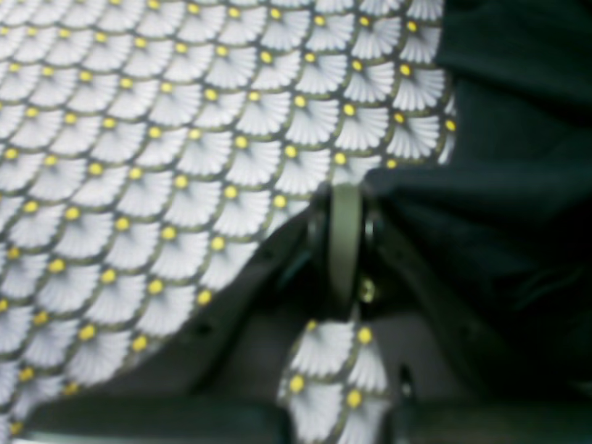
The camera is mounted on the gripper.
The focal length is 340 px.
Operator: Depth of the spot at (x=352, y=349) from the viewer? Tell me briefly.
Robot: Roughly 0.151 metres from the viewpoint.
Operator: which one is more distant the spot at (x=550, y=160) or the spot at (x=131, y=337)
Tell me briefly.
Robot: the spot at (x=131, y=337)
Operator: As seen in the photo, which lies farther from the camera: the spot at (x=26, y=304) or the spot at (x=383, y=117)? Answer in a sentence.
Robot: The spot at (x=26, y=304) sits farther back.
